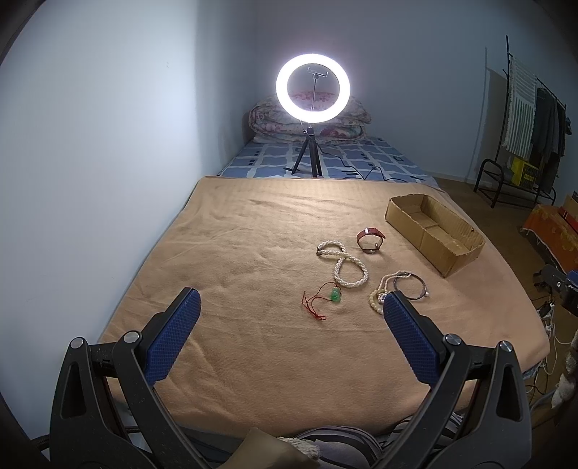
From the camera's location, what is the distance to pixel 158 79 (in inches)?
16.22

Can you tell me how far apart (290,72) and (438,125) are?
5.678 feet

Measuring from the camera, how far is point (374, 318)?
0.342 metres

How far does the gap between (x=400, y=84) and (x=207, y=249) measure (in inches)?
75.97

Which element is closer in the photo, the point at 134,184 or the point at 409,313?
the point at 409,313

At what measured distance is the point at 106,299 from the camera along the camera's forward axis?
0.317 meters

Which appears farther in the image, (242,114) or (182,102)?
(242,114)

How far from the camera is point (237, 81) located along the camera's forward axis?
1.010 meters

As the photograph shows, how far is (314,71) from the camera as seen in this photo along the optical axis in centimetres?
64.1

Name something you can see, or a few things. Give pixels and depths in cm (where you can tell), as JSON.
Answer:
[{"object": "white pearl necklace", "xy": [343, 262]}, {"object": "tan blanket", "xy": [253, 235], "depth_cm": 53.3}]

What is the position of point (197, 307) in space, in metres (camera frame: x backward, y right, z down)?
(-0.103, -0.048, 0.041)

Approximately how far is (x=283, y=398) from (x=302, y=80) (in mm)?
1819

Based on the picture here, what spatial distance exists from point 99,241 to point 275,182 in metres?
0.589

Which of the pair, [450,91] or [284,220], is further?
[450,91]

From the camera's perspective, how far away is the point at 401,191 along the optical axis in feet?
2.462

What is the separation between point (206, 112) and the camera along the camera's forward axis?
0.739m

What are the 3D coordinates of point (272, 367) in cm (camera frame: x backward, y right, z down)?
(-27.8, -2.5, 20.1)

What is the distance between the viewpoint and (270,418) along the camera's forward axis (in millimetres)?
212
